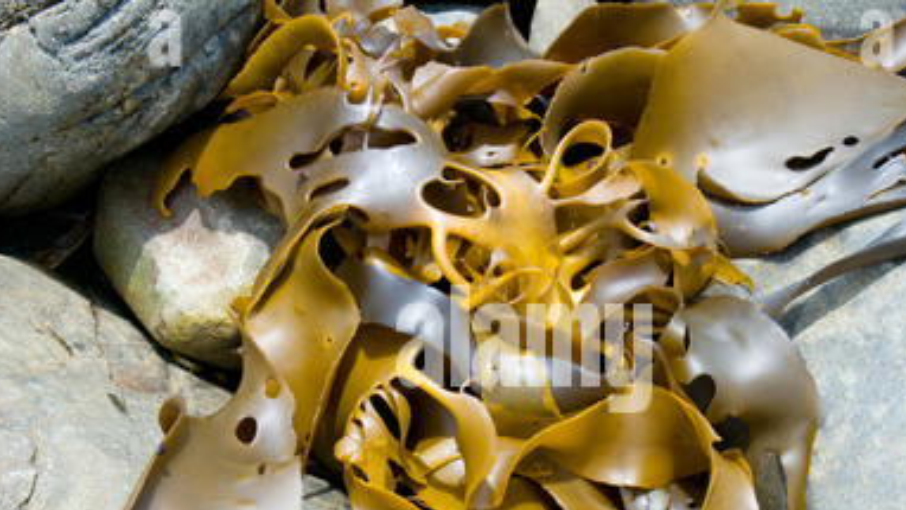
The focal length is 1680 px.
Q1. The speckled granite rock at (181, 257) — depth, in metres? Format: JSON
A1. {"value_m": 1.59}

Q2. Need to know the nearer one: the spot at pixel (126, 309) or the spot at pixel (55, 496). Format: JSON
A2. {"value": "spot at pixel (55, 496)"}

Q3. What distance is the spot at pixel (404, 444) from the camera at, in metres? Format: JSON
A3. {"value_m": 1.42}

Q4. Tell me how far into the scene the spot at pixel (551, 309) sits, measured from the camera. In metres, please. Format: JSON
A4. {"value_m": 1.45}

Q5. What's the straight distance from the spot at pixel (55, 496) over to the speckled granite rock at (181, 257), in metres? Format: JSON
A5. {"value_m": 0.33}

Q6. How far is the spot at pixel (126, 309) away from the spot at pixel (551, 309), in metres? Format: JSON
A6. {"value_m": 0.45}

